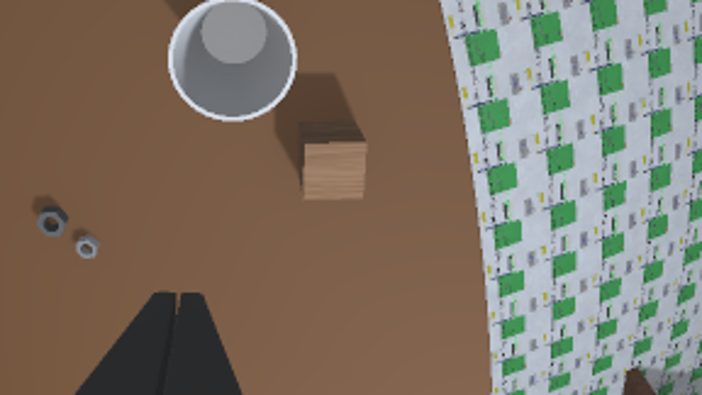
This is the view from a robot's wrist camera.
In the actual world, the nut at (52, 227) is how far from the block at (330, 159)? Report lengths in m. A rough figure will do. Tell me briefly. My estimate is 0.27 metres.
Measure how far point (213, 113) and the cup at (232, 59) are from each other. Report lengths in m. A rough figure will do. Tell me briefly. Roughly 0.10 metres.
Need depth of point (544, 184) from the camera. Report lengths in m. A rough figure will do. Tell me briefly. 1.71 metres.
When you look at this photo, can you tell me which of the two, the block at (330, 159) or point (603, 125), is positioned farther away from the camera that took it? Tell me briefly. Farther: point (603, 125)
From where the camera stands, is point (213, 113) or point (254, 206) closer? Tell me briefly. Point (213, 113).
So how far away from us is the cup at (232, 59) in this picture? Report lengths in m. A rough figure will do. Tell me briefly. 0.45 metres or so.
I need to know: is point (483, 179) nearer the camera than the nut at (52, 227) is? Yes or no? No
